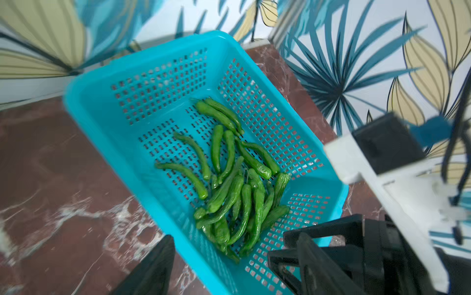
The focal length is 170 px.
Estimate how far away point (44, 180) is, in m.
0.23
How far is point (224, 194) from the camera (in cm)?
28.3
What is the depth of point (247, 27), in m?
0.46
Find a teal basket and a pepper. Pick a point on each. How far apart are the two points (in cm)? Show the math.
Teal basket: at (130, 101), depth: about 24.7 cm
Pepper: at (202, 192), depth: about 27.9 cm
Difference in the image plane: about 16.8 cm
Depth difference = 27.9 - 24.7 = 3.2 cm
Distance = sqrt(difference in the image plane^2 + depth difference^2) = sqrt(16.8^2 + 3.2^2) = 17.1 cm
